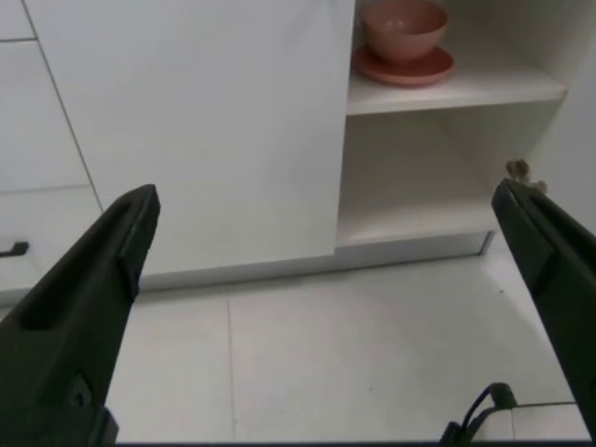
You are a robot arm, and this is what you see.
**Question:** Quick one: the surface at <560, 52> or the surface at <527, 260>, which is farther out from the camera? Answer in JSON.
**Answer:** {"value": "surface at <560, 52>"}

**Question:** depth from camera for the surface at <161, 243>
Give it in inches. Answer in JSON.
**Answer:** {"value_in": 29.6}

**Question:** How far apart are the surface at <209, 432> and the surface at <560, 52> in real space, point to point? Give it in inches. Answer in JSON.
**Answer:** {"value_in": 33.4}

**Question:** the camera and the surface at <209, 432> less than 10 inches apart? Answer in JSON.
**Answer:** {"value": false}

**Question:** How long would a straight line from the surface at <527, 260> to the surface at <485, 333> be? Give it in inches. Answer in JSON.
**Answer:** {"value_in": 32.4}

